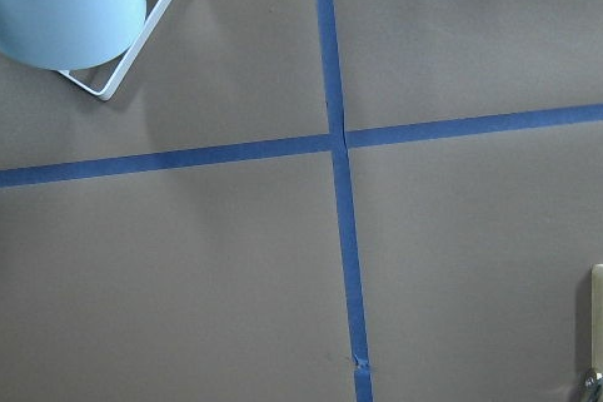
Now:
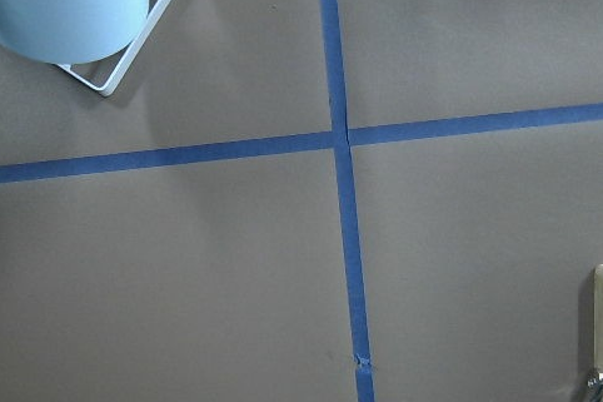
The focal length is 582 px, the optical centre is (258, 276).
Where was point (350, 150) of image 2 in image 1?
[348, 153]
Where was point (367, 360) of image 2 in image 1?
[365, 361]
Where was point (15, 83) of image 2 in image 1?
[14, 88]
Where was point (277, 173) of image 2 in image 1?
[274, 176]
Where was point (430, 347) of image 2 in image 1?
[429, 348]
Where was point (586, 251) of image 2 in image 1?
[583, 251]
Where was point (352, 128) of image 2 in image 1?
[349, 130]
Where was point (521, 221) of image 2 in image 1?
[518, 221]
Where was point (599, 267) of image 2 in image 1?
[596, 267]
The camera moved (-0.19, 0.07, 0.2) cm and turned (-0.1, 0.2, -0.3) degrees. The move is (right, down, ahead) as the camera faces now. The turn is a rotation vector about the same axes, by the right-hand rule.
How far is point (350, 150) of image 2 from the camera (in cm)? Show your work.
Same point in image 1: (348, 153)
Lens distortion: small
Corrected for the turn = (348, 153) rotated by (0.1, -0.2, 0.3) degrees = (347, 152)
Parallax in x = 347 - 350 = -3 px, too small to triangulate
Estimated depth ~ 34.3 cm
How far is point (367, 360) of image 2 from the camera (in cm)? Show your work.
Same point in image 1: (365, 361)
Lens distortion: small
Corrected for the turn = (365, 361) rotated by (0.1, -0.2, 0.3) degrees = (362, 360)
Parallax in x = 362 - 367 = -5 px, too small to triangulate
Estimated depth ~ 35.2 cm
